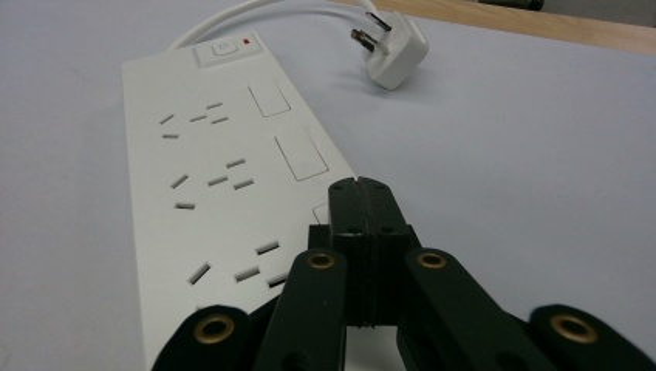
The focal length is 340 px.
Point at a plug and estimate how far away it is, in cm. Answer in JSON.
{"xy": [396, 47], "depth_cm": 18.8}
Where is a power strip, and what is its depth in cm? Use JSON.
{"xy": [237, 163], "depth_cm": 13.9}
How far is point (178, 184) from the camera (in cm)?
13.3
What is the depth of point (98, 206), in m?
0.159
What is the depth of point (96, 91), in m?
0.222
